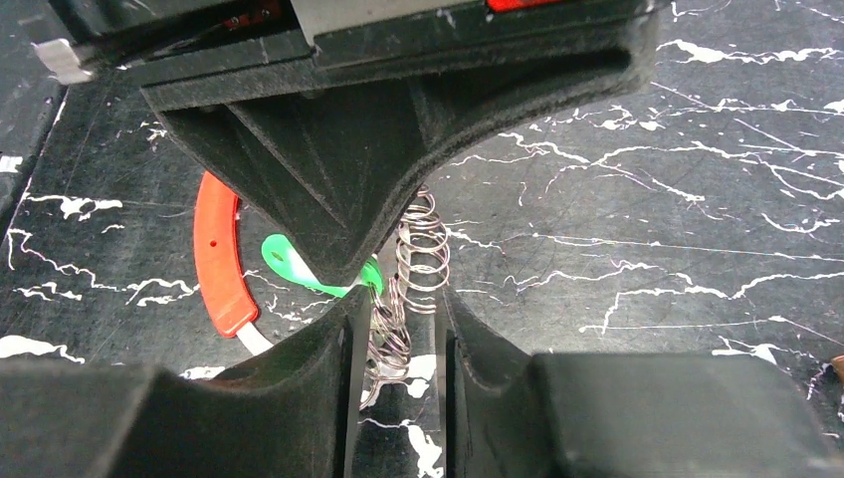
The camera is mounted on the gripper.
[INFO] the short red segment at (217, 254) from gripper fingertips: 0.092 metres
